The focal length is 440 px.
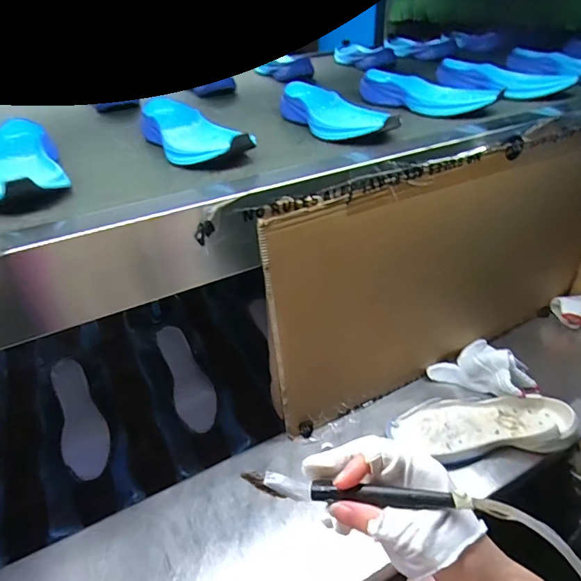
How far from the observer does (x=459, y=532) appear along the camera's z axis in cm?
29.2

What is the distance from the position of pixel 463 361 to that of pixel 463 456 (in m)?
0.179

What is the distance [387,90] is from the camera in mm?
740

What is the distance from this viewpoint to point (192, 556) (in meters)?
0.566

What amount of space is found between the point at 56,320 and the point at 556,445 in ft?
2.963

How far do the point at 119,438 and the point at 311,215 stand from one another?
535 mm

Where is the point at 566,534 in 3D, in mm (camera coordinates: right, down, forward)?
(476, 421, 756)

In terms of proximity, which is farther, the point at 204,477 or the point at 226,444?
the point at 226,444

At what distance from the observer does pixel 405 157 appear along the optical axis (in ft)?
1.763

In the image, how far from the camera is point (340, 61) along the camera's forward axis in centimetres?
110.9

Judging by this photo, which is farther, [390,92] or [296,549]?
[390,92]

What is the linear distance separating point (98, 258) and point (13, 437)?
0.404 meters

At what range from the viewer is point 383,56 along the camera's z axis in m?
1.009

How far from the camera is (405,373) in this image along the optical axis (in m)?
0.783

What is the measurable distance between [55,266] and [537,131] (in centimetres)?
84.1

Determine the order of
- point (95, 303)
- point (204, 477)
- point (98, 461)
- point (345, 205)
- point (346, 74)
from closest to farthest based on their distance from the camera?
1. point (345, 205)
2. point (204, 477)
3. point (98, 461)
4. point (95, 303)
5. point (346, 74)

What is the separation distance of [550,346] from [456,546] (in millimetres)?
778

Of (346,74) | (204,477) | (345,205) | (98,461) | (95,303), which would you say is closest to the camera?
(345,205)

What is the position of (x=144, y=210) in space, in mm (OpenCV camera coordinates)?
(-168, -92, 504)

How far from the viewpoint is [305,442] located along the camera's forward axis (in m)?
0.698

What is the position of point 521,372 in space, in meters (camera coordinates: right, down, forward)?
(0.379, 0.135, 0.717)

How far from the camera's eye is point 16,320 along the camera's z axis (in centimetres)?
83.0

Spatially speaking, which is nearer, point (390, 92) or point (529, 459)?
point (529, 459)
